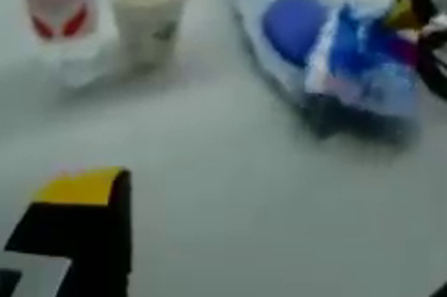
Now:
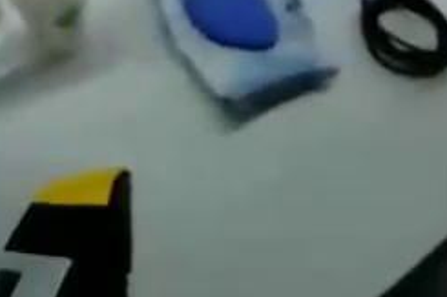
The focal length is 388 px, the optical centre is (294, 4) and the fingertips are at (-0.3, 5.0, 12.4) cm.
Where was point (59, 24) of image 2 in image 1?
[158, 37]
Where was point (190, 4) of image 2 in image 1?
[271, 30]
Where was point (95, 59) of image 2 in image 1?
[180, 73]
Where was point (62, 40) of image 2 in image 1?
[155, 53]
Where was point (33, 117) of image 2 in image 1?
[118, 122]
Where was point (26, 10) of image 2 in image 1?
[123, 20]
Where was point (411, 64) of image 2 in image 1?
out of view
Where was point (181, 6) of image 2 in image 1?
[263, 31]
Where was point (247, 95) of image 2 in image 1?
[329, 113]
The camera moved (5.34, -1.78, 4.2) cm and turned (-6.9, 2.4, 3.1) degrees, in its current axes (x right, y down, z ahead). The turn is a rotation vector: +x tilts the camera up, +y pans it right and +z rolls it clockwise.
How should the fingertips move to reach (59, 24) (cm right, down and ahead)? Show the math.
In image 1: (158, 37)
Lens distortion: too large to triangulate
Depth by eye ≈ 24.9 cm
Right of the camera ≈ -17.5 cm
Down from the camera ≈ 1.5 cm
From the fingertips = (right, down, depth) − fingertips = (-17.5, 1.5, 24.9) − (-0.3, 5.0, 12.4) = (-17.2, -3.5, 12.5) cm
Would the fingertips close on that exact spot? no
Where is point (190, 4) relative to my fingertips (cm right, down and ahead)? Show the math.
In image 1: (271, 30)
Lens distortion: small
Without the rotation = (271, 30) rotated by (6.9, -2.4, -3.1) degrees = (255, -15)
Disparity in x = 255 − 190 = 65 px
Pixels from centre = 255 − 294 = -39 px
Depth = (focal length × move right − pixels from centre × move ahead) / disparity = (388 × 5.34 − (-39) × 4.2) / 65 = (2071.92 − (-163.8)) / 65 = 2235.72 / 65 = 34.4 cm
Right of the camera ≈ -9.5 cm
Down from the camera ≈ 0.0 cm
From the fingertips = (right, down, depth) − fingertips = (-9.5, 0.0, 34.4) − (-0.3, 5.0, 12.4) = (-9.2, -5.0, 22.0) cm
Would the fingertips close on that exact spot? no
